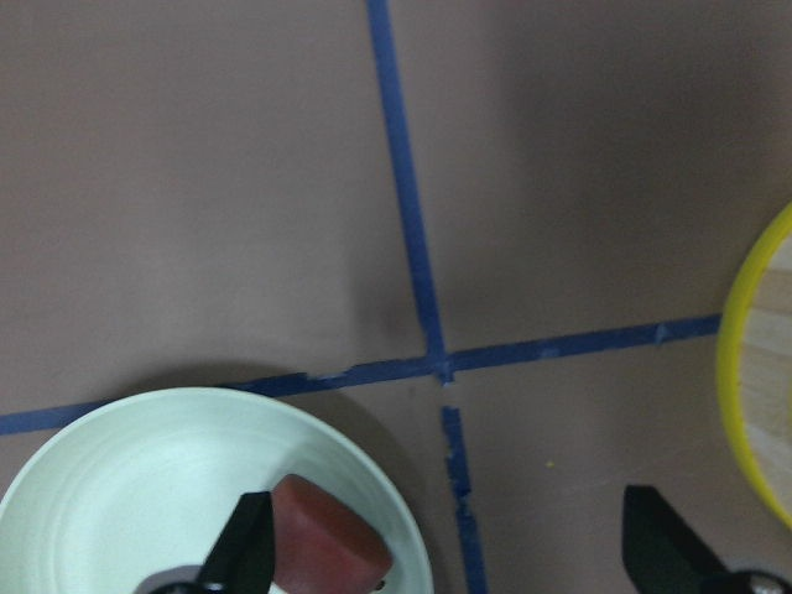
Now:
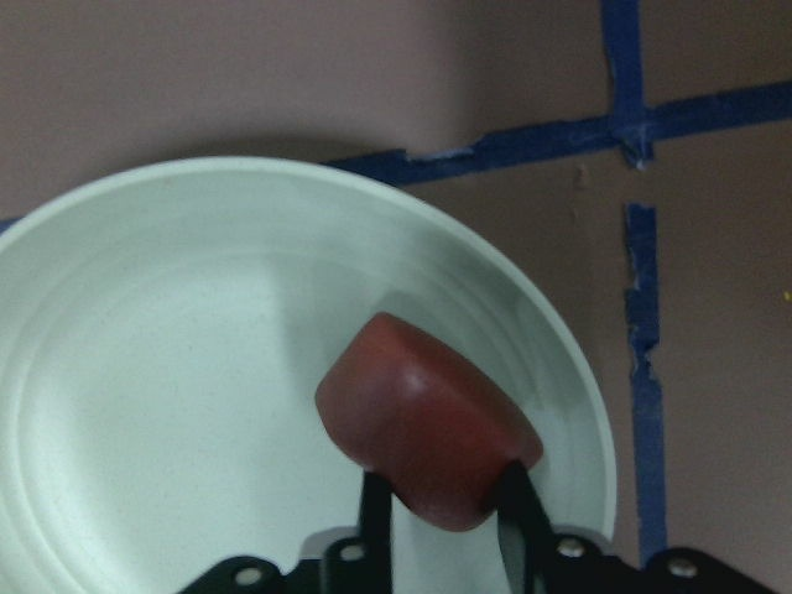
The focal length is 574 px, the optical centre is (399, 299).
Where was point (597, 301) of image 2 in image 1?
[427, 464]
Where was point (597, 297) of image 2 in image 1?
[427, 462]
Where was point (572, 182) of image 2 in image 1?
[406, 389]
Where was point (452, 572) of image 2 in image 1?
out of view
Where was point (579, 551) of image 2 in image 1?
on the gripper
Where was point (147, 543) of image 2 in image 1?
out of view
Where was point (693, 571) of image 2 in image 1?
on the gripper
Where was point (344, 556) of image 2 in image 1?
on the gripper
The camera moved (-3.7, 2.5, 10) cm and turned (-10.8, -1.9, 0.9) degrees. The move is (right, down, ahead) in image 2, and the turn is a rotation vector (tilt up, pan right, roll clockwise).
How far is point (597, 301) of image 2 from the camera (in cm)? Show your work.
Same point in image 1: (427, 464)
Lens distortion: small
With the camera's turn undone = (427, 464) rotated by (10.8, 1.9, -0.9) degrees = (447, 351)
Parallax in x = 447 − 597 = -150 px
Pixels from centre = 447 − 399 = 48 px
Depth = (focal length × move right − pixels from centre × move ahead) / parallax = (574 × (-3.7) − 48 × 10) / (-150) = (-2123.8 − 480) / (-150) = -2603.8 / (-150) = 17.4 cm
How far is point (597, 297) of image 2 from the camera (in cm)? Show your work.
Same point in image 1: (427, 462)
Lens distortion: small
With the camera's turn undone = (427, 462) rotated by (10.8, 1.9, -0.9) degrees = (447, 349)
Parallax in x = 447 − 597 = -150 px
Pixels from centre = 447 − 399 = 48 px
Depth = (focal length × move right − pixels from centre × move ahead) / parallax = (574 × (-3.7) − 48 × 10) / (-150) = (-2123.8 − 480) / (-150) = -2603.8 / (-150) = 17.4 cm
